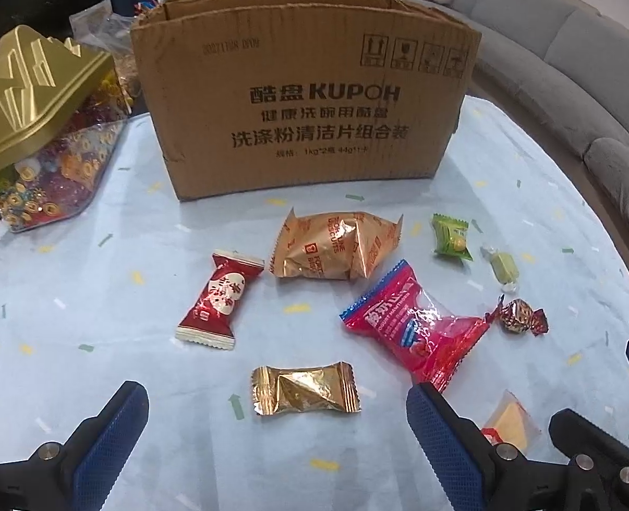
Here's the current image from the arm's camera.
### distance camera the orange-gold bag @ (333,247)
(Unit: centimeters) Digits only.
18.7

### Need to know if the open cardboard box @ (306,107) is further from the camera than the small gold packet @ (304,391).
yes

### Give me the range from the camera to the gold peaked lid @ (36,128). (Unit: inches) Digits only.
6.4

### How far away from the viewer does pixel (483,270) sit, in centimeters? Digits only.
22.4

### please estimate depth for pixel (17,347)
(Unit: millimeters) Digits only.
156

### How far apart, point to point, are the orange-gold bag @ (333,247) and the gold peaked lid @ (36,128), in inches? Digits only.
9.5

